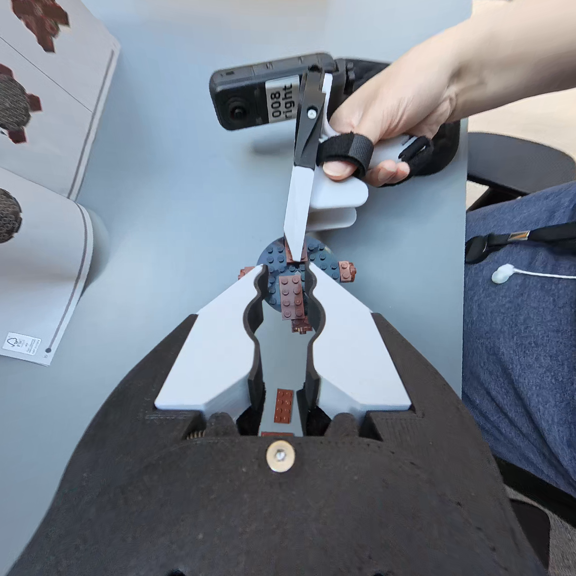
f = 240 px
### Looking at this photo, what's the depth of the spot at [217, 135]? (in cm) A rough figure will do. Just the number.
28

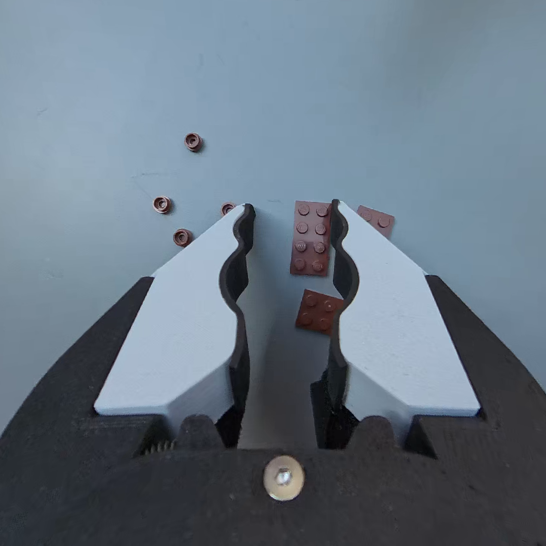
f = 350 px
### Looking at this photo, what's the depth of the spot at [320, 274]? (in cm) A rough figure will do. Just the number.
15

